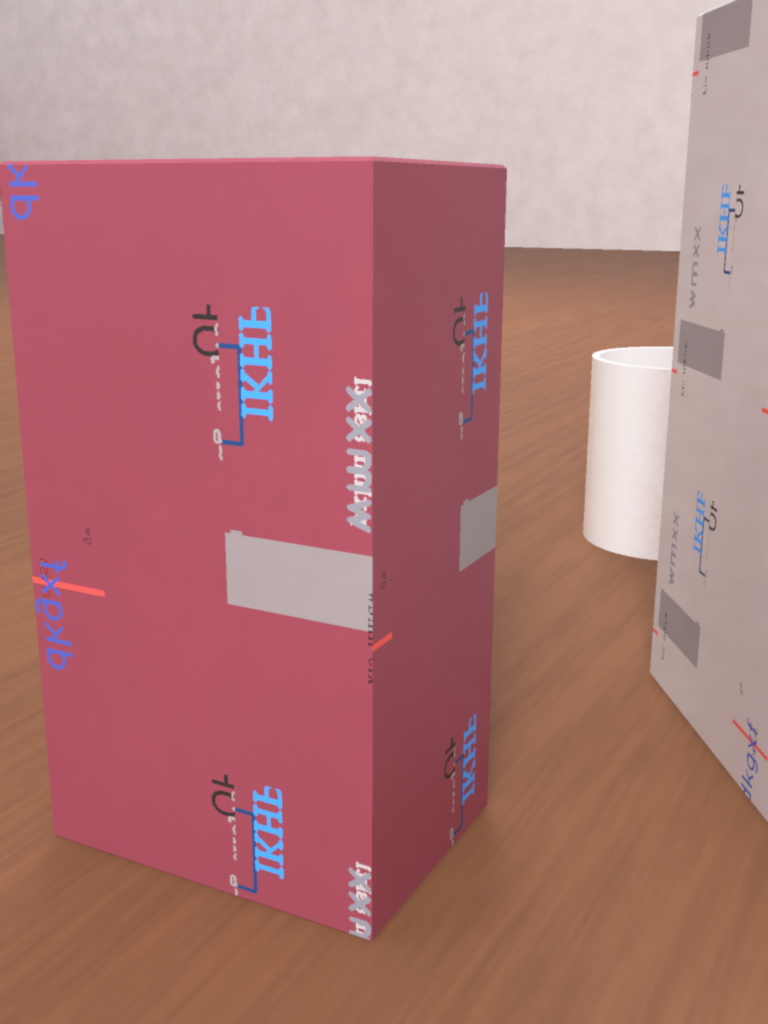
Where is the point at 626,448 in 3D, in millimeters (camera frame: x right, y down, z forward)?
(108, -28, 509)

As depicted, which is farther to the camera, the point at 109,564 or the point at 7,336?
the point at 7,336

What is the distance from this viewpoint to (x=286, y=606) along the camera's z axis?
0.24 meters

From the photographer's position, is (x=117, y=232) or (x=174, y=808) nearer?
(x=117, y=232)

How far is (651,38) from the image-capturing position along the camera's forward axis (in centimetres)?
326.5

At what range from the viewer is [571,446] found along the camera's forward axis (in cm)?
74.5

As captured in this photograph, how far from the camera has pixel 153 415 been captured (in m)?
0.24

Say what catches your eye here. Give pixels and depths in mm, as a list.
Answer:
- box (263, 511): 236 mm

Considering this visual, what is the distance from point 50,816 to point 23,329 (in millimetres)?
130

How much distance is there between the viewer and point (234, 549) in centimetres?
24.2

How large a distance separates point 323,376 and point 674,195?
3.36 metres

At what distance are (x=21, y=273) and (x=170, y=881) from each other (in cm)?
14.5

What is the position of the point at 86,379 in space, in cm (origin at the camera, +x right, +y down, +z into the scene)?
(-6.5, -2.9, 24.9)

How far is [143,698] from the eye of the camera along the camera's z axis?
26.4 centimetres

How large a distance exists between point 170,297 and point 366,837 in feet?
0.40

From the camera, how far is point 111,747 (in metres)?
0.27

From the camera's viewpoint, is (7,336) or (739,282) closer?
(739,282)

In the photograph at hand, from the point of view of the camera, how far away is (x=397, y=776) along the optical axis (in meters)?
0.25
